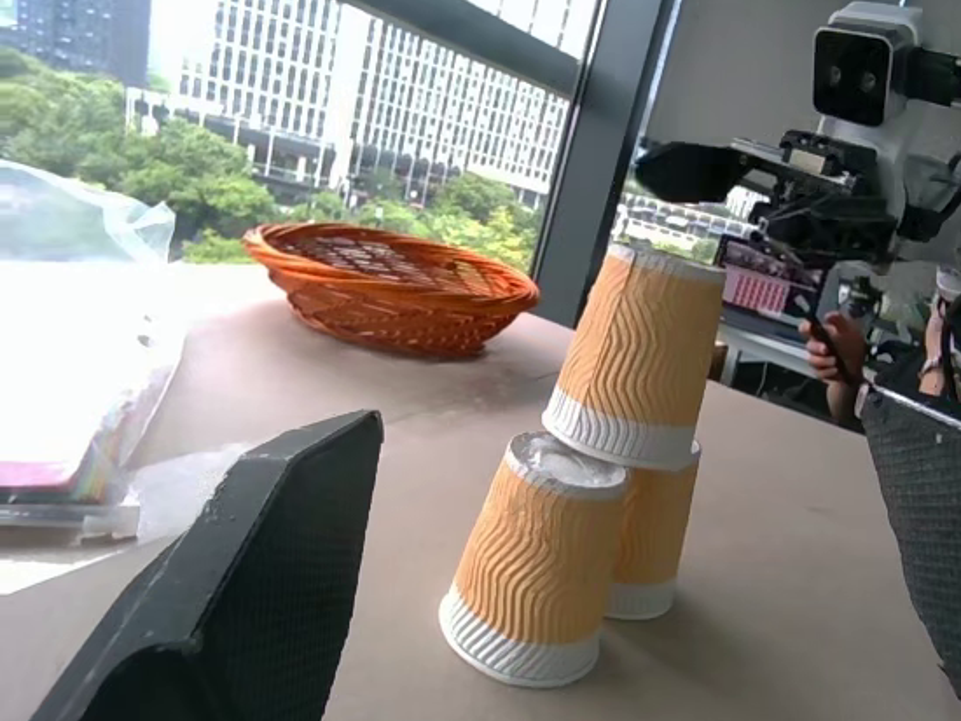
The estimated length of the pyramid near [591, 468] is 18.1 centimetres.
